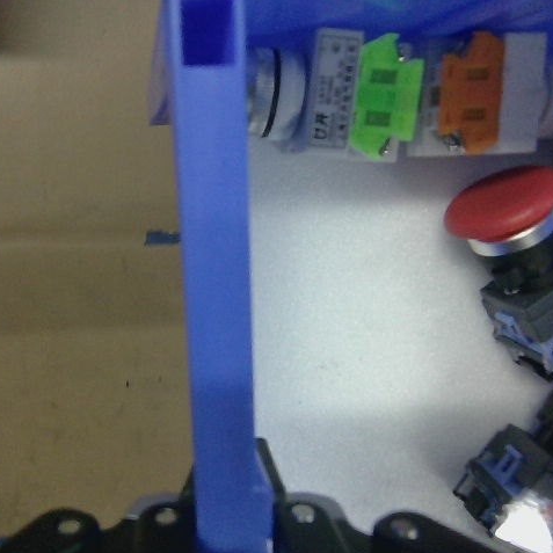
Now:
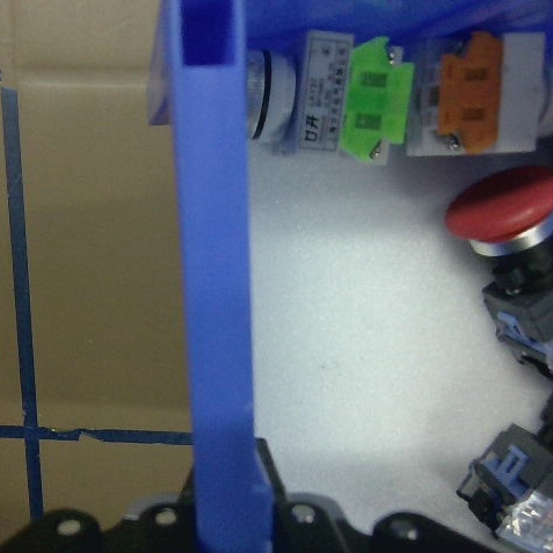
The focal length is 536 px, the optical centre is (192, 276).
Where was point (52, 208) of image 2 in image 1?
out of view
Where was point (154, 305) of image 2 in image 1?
out of view
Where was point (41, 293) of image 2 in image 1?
out of view
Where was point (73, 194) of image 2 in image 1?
out of view
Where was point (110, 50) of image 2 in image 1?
out of view
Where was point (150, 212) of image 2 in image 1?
out of view
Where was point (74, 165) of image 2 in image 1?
out of view
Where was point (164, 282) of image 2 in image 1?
out of view
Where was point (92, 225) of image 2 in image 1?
out of view
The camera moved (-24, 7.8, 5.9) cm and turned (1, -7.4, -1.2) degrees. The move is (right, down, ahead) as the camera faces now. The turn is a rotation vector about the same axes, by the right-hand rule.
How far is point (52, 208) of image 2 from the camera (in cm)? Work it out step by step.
In image 1: out of view, so can't triangulate
Depth: about 34.4 cm
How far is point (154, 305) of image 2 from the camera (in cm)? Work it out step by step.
In image 1: out of view, so can't triangulate
Depth: about 35.5 cm
